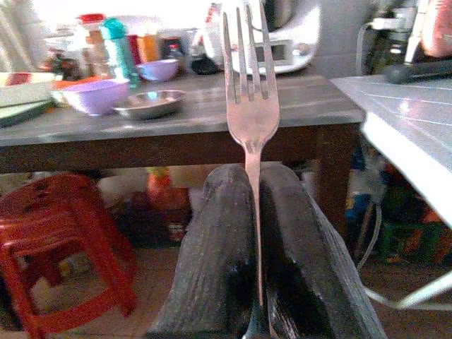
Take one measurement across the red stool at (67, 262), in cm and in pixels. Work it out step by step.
True size ≈ 49.5 cm
Opposite edges: (45, 179), (84, 323)
Size in pixels = √((84 − 45)² + (323 − 179)²) = 149 px
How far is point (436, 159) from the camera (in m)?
0.305
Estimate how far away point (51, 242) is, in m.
0.839
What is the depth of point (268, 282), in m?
0.069
